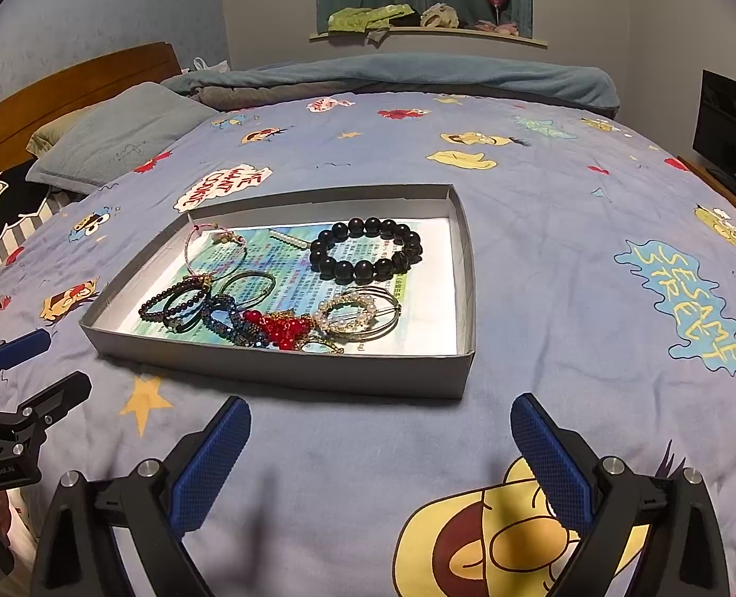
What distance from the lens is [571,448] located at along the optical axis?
6.8 centimetres

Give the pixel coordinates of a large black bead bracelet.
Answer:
(365, 250)

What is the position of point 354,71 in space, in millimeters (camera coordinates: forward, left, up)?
(966, 53, 820)

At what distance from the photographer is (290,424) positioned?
15.5 centimetres

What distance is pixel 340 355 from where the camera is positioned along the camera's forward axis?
0.140 meters

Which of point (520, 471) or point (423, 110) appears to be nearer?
point (520, 471)

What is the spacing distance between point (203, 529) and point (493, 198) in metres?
0.370

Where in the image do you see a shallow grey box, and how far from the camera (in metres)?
(286, 367), 0.154 metres

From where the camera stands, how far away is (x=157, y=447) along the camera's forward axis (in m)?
0.156

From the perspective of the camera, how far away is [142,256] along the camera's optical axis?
0.271m

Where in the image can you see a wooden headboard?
(65,86)

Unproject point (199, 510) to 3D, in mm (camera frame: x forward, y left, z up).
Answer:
(60, 42, -52)

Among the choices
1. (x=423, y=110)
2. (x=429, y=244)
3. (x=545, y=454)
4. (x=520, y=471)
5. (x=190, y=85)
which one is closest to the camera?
(x=545, y=454)

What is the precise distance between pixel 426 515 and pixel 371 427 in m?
0.050

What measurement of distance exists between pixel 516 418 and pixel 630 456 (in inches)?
3.39

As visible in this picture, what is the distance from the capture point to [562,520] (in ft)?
0.189

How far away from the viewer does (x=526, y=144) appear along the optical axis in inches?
18.89

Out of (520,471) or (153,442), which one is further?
(153,442)

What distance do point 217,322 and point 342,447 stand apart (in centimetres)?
13.2

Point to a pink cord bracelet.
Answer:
(217, 251)

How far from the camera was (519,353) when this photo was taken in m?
0.167
